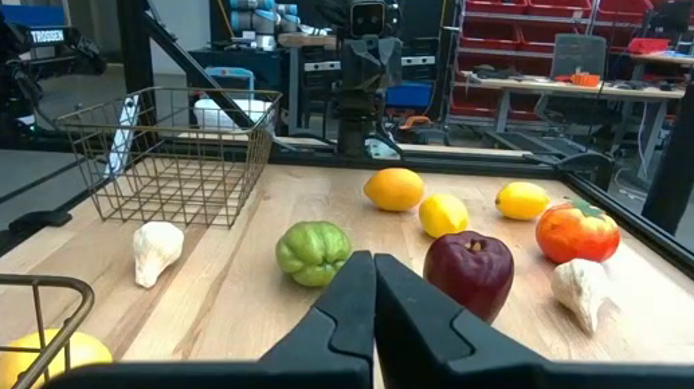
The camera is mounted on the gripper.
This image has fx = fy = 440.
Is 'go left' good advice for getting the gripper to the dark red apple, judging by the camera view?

no

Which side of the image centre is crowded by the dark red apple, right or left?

right

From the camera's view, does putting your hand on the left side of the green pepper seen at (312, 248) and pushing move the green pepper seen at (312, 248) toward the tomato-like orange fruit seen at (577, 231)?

yes

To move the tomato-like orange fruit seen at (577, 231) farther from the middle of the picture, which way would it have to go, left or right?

right

